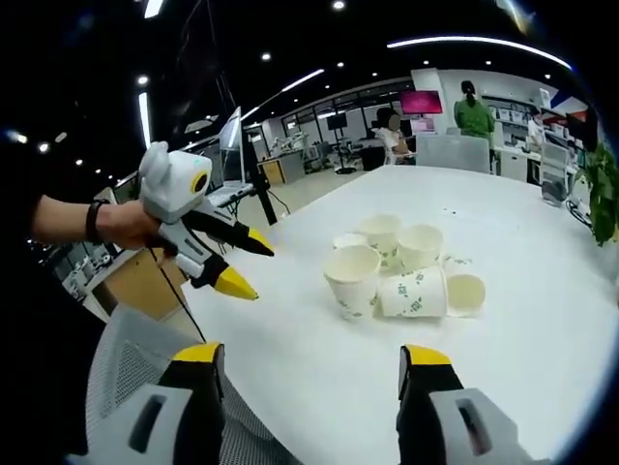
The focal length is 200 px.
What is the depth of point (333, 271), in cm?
25.4
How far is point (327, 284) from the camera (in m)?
0.36
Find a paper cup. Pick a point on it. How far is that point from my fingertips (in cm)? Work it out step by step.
Where the fingertips would meet: pixel (327, 332), depth ≈ 12.8 cm
Paper cup: pixel (351, 268), depth ≈ 25.3 cm
Ahead = object depth − fingertip depth = 25.3 − 12.8 = 12.5 cm
Right of the fingertips ≈ 4.0 cm
Down from the fingertips ≈ -3.1 cm
Distance = √(ahead² + right² + down²) = √(12.5² + 4.0² + (-3.1)²) = 13.5 cm
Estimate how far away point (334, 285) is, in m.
0.23
